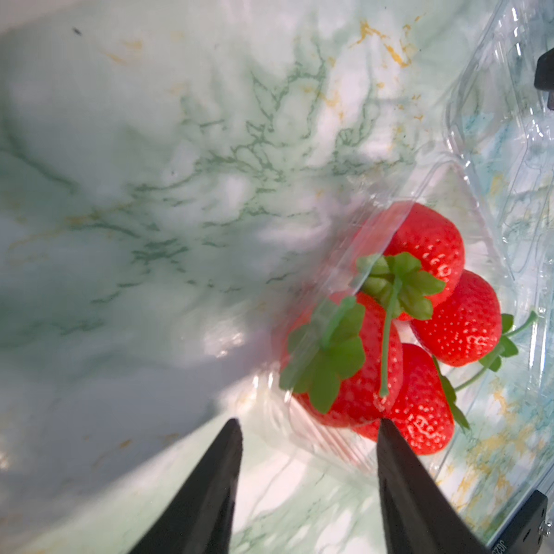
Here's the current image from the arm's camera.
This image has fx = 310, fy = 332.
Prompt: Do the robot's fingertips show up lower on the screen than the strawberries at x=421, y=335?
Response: Yes.

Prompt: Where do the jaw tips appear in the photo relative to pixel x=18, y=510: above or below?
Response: The jaw tips appear above pixel x=18, y=510 in the photo.

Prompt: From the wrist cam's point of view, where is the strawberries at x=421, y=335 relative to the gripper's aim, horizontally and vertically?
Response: In its own frame, the gripper should go toward the strawberries at x=421, y=335 by 5.0cm right and 0.4cm up.

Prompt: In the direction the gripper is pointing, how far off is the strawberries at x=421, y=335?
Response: Counting only the direction the gripper points, the strawberries at x=421, y=335 are ahead of the jaw tips by 4.0cm.

